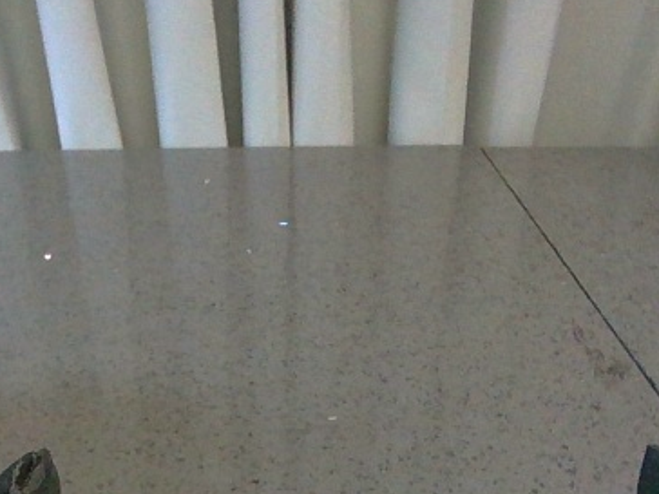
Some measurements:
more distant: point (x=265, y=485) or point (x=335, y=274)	point (x=335, y=274)
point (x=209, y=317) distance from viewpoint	17.0 in
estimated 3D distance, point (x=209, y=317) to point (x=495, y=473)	7.6 in
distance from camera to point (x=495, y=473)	12.6 in
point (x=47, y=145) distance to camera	28.8 in
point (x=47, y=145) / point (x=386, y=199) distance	14.4 in
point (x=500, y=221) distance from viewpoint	22.5 in
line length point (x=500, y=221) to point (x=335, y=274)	6.2 in
